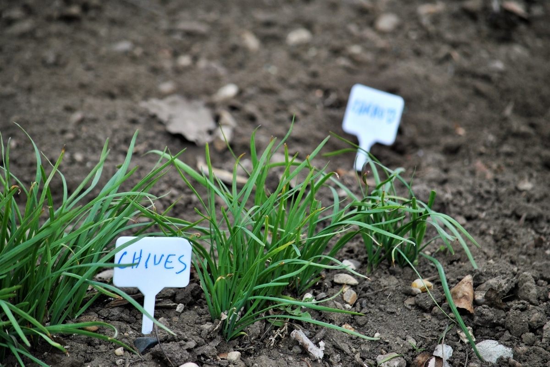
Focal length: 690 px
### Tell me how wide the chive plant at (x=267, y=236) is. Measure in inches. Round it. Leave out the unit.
7

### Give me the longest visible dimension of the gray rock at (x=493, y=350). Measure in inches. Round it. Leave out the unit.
1

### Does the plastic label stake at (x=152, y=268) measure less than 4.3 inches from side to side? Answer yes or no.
yes

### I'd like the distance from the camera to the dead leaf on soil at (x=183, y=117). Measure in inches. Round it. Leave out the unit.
32

